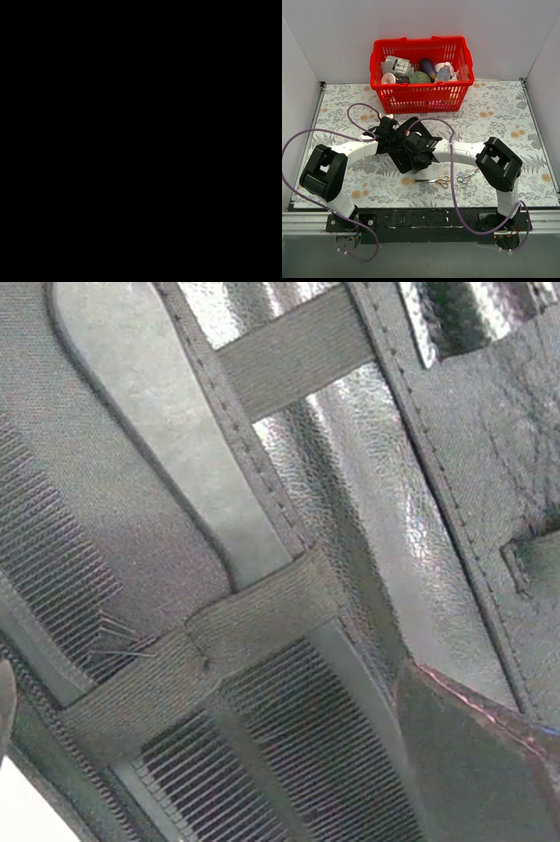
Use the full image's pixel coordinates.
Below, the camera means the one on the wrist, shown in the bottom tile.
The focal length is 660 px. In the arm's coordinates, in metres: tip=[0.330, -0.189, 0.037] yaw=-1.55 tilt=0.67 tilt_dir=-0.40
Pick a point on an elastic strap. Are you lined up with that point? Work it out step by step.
Elastic strap: at (210, 652)
Where the gripper would land if lowered straight down: (191, 662)
Offset right in the image: about 0.005 m
Offset up in the image: about 0.002 m
Image right, in the arm's axes = (cos(yaw), sin(yaw)) = (cos(-1.55), sin(-1.55)) = (0.021, -1.000)
Image up, in the arm's axes = (-sin(yaw), cos(yaw)) = (1.000, 0.021)
Move = offset right * image right + offset up * image up = 0.005 * (0.021, -1.000) + 0.002 * (1.000, 0.021) = (0.002, -0.005) m
Goal = tip + move = (0.330, -0.189) + (0.002, -0.005) = (0.332, -0.194) m
Distance to move = sqrt(0.002^2 + (-0.005)^2) = 0.005 m
Lined up (within 0.02 m)? 0.005 < 0.02, so yes
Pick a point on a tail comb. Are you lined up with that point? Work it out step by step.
Tail comb: at (165, 424)
Where the gripper would land if lowered straight down: (191, 662)
Offset right in the image: about -0.006 m
Offset up in the image: about 0.055 m
Image right, in the arm's axes = (cos(yaw), sin(yaw)) = (cos(-1.55), sin(-1.55)) = (0.021, -1.000)
Image up, in the arm's axes = (-sin(yaw), cos(yaw)) = (1.000, 0.021)
Move = offset right * image right + offset up * image up = -0.006 * (0.021, -1.000) + 0.055 * (1.000, 0.021) = (0.055, 0.007) m
Goal = tip + move = (0.330, -0.189) + (0.055, 0.007) = (0.385, -0.182) m
Distance to move = sqrt(0.055^2 + 0.007^2) = 0.055 m
Lined up (within 0.02 m)? 0.055 >= 0.02, so no
